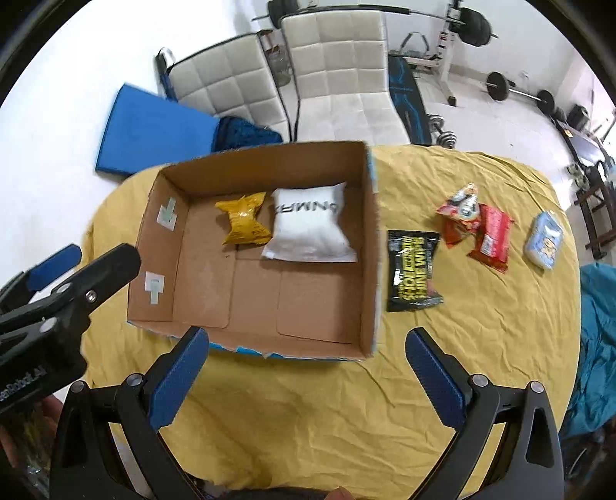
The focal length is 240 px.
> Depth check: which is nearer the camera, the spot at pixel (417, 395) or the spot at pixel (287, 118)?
the spot at pixel (417, 395)
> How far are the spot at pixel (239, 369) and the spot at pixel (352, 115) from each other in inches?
~36.0 inches
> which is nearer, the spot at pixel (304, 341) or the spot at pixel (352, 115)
the spot at pixel (304, 341)
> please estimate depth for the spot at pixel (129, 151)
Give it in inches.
~19.1 inches
